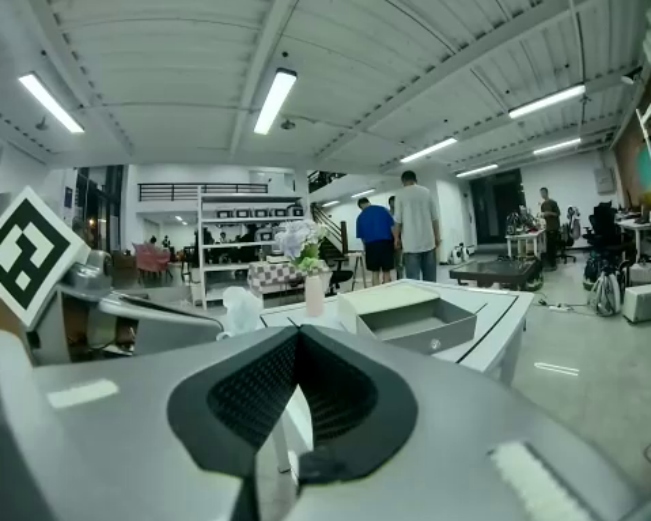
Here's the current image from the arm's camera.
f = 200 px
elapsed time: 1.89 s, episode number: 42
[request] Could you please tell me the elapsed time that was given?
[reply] The elapsed time given is 1.89 s.
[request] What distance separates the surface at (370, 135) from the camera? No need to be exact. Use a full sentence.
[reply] The estimated depth of the surface at (370, 135) from the camera is 3.2 metres.
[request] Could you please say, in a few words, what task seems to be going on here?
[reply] Possibly handling the open box on the table
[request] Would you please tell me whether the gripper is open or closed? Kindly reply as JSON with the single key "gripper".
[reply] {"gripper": "open"}
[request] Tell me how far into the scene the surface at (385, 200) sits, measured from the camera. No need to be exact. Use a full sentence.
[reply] The surface at (385, 200) lies at roughly 5.0 metres from the camera.
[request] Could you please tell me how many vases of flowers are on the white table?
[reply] There is one vase of flowers on the white table.
